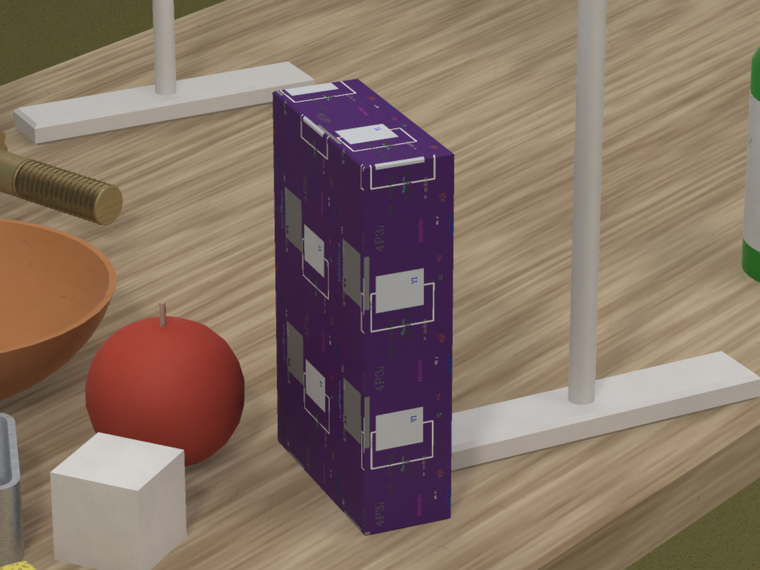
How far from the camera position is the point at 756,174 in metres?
1.414

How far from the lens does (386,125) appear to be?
1.180 metres

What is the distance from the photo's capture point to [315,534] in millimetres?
1204

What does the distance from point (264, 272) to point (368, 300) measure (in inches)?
11.14

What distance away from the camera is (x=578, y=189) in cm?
124.7

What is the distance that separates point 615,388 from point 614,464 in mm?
49

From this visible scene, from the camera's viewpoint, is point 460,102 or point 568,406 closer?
point 568,406

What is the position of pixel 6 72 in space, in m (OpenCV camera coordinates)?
(-0.476, -0.271, 3.953)

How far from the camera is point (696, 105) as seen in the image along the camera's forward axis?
164.6cm

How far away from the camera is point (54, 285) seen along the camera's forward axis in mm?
1367

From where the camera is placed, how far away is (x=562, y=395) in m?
1.292

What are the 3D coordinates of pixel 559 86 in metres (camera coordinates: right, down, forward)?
(0.097, -0.107, 1.674)

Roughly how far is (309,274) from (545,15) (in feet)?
1.979

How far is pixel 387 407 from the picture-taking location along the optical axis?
3.885 feet

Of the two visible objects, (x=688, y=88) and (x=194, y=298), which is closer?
(x=194, y=298)

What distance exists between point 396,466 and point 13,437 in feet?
0.491

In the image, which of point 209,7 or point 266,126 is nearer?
point 266,126
